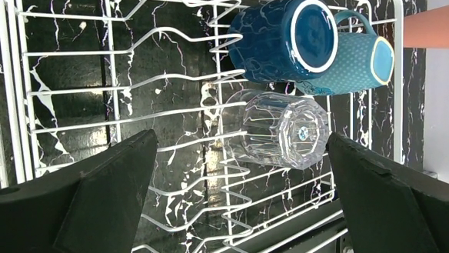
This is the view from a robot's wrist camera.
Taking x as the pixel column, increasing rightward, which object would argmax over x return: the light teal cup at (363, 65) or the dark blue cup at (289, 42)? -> The light teal cup.
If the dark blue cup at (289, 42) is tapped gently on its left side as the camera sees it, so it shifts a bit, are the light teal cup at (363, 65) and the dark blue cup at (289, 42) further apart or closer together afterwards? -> Closer together.
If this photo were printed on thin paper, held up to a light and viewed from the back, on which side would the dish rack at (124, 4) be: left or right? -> Right.
